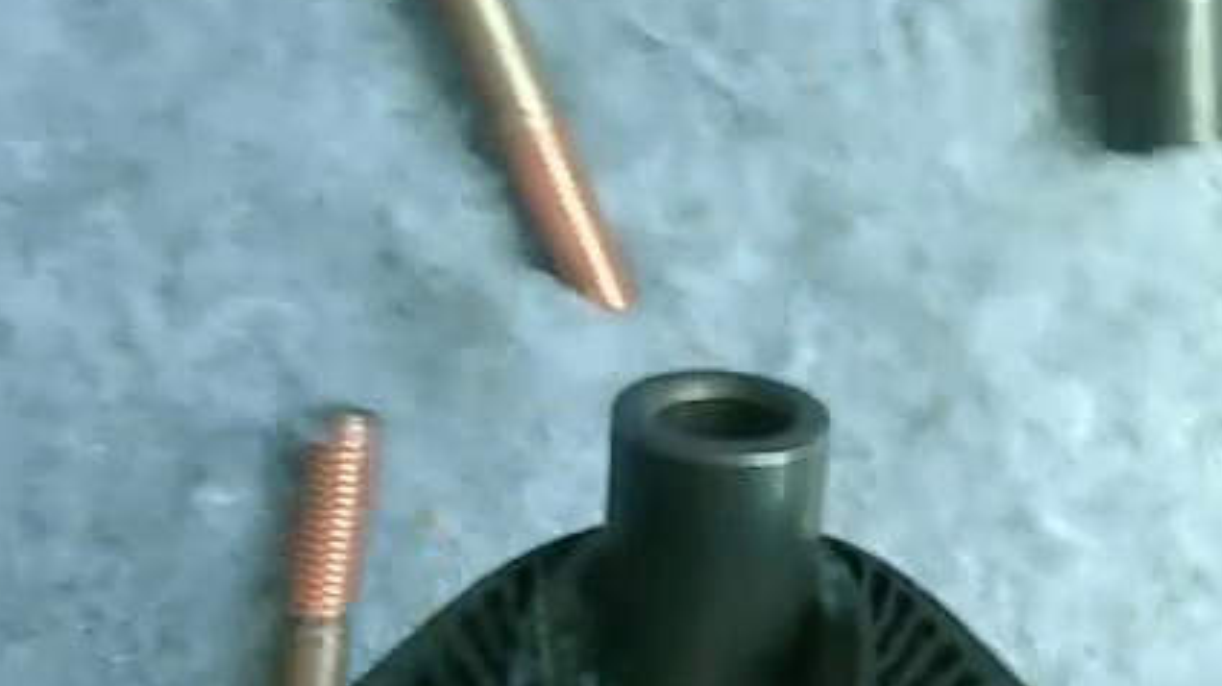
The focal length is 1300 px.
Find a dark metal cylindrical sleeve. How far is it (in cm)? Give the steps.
Position in the image: (701, 572)
Edges: (593, 583), (811, 603)
Span in the image = √((811 − 593)² + (603 − 583)²) = 219 px
Real span ≈ 1.9 cm
Distance = focal length × real span / span in the image = 1300 × 1.9 / 219 = 11.3 cm
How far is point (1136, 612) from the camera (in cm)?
20.9
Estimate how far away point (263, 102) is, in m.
0.167
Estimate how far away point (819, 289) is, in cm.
18.8
